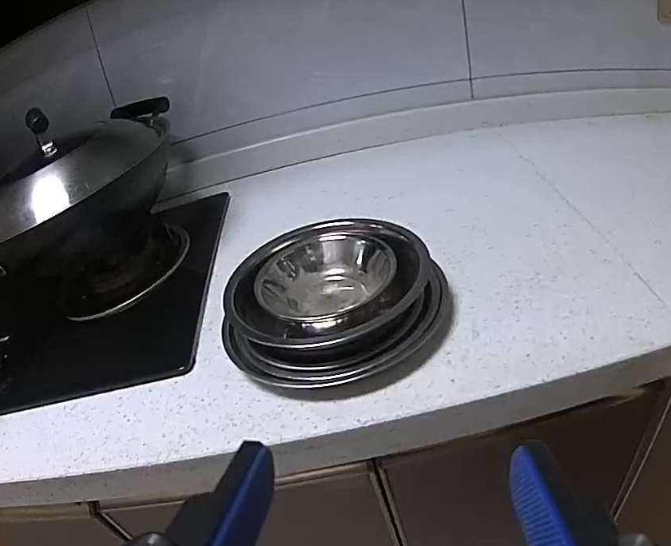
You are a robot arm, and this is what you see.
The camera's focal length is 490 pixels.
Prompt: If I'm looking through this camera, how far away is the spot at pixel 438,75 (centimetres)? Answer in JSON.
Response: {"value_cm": 73.4}

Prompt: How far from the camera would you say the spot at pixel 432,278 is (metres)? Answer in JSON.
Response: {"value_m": 0.421}

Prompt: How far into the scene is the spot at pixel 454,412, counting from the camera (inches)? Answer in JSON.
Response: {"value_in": 13.2}

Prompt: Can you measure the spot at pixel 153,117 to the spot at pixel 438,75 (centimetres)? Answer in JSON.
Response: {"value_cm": 43.8}

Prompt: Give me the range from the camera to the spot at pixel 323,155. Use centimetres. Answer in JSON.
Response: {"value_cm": 78.0}

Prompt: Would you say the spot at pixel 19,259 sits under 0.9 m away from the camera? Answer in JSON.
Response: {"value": true}

